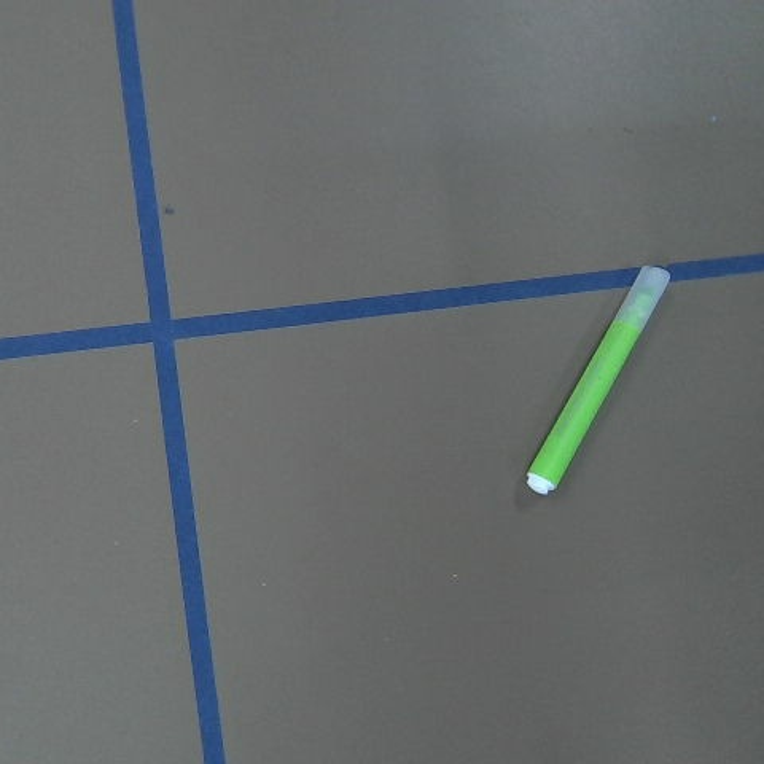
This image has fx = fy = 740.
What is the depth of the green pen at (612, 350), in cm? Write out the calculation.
Actual span ≈ 13.6 cm
Opposite edges: (535, 491), (658, 268)
Apparent span = √((658 - 535)² + (491 - 268)²) = 255 px
Depth = focal length · actual span / apparent span = 740 · 13.6 / 255 = 39.5 cm
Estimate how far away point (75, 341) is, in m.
0.362
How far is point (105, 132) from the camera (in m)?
0.369
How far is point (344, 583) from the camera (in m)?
0.373
